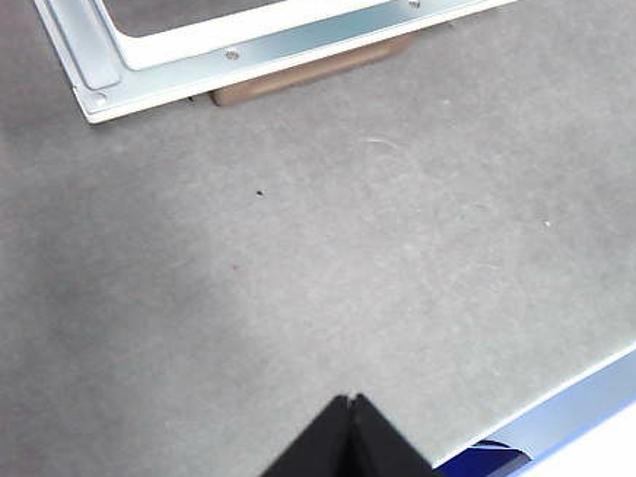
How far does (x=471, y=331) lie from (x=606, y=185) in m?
0.147

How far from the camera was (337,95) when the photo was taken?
1.402 feet

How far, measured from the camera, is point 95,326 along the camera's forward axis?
1.132ft

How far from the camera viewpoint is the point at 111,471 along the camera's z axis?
1.047 feet

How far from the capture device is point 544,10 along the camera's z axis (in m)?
0.486

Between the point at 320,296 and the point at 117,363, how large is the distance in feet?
0.370

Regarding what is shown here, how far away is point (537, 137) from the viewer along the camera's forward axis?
0.443m

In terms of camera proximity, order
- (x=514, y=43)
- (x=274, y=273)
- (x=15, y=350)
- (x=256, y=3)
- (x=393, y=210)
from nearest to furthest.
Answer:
1. (x=15, y=350)
2. (x=274, y=273)
3. (x=393, y=210)
4. (x=256, y=3)
5. (x=514, y=43)

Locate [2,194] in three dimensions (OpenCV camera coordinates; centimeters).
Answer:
(-16.7, -2.3, 36.4)

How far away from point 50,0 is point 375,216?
0.690 feet

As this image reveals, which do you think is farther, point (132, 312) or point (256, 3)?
point (256, 3)

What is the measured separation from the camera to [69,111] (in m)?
0.390

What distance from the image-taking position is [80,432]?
324mm

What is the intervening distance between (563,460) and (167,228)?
0.851 feet

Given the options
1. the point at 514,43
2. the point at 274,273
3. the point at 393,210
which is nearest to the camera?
the point at 274,273

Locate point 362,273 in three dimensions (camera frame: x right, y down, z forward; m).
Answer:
(0.026, 0.020, 0.383)

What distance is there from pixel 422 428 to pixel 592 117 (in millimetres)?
253

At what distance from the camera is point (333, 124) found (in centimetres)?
41.8

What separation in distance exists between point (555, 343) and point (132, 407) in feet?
0.794

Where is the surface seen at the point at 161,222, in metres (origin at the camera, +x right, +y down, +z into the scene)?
(-0.087, -0.009, 0.374)

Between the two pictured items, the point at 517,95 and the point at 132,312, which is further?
the point at 517,95

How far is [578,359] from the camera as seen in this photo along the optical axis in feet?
1.265
